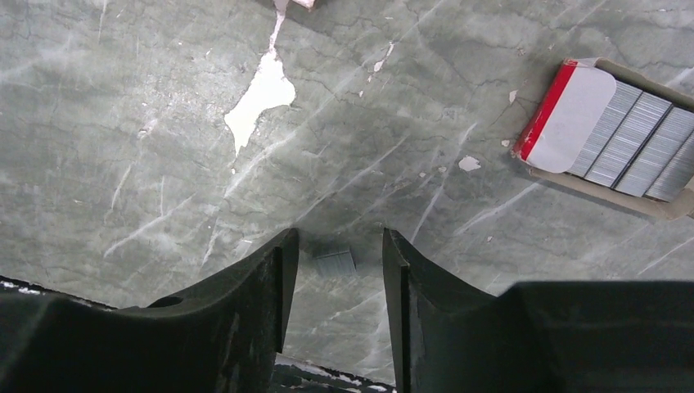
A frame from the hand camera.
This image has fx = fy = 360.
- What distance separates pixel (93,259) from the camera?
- Relative to the camera, pixel (93,259) sits at a depth of 0.157 m.
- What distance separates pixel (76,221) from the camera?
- Relative to the camera, pixel (76,221) sits at a depth of 0.148 m.
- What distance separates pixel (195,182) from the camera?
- Relative to the camera, pixel (195,182) sits at a depth of 0.140 m.
